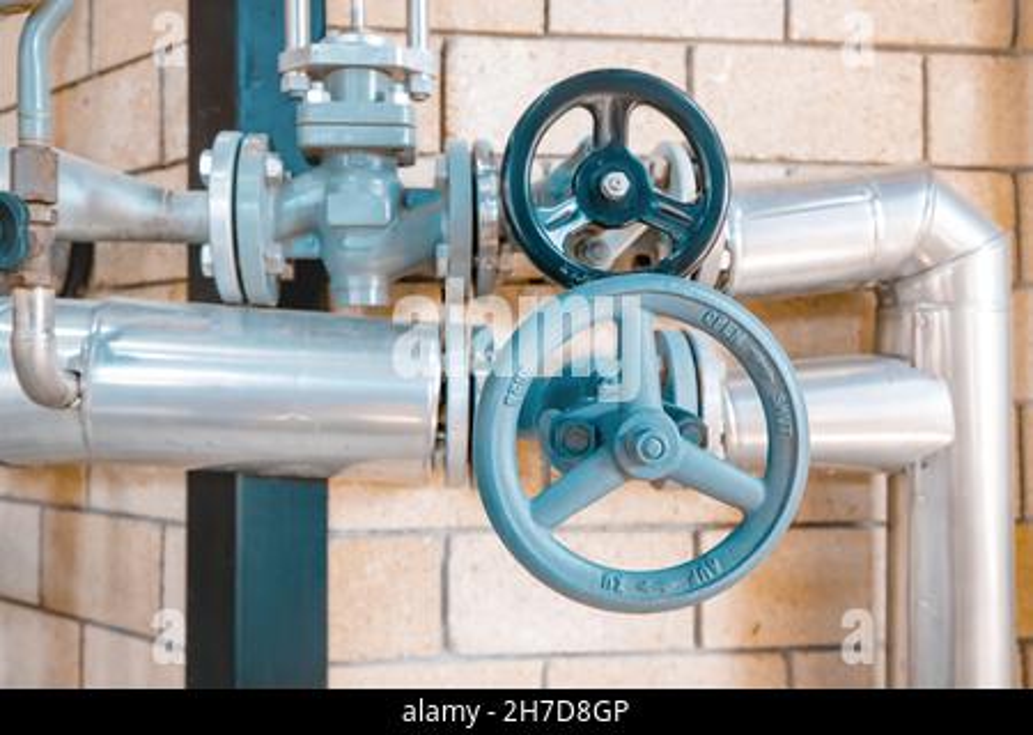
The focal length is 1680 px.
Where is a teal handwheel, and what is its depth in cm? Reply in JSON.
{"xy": [637, 442], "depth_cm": 125.8}
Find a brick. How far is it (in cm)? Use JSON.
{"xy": [547, 614], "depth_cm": 162.6}
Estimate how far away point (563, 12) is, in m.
1.61
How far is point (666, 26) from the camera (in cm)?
162.6
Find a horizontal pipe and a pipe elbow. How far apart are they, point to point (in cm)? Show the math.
Horizontal pipe: pixel (850, 233), depth ≈ 150.1 cm
Pipe elbow: pixel (40, 352), depth ≈ 132.0 cm
Difference in the image plane ≈ 68.0 cm
Depth difference = 150.1 - 132.0 = 18.1 cm
Distance = √(difference in the image plane² + depth difference²) = √(68.0² + 18.1²) = 70.4 cm
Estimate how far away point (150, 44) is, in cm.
166.7
